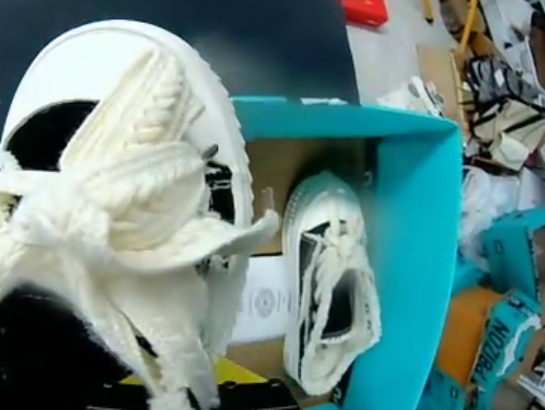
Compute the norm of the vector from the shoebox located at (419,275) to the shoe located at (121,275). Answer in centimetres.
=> 32.1 centimetres
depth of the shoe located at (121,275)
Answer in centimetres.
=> 5.8 centimetres
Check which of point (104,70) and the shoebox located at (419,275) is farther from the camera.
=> the shoebox located at (419,275)
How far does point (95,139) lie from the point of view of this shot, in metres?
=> 0.068 metres
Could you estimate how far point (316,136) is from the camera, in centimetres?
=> 36.5 centimetres
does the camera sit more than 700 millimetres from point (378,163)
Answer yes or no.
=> no
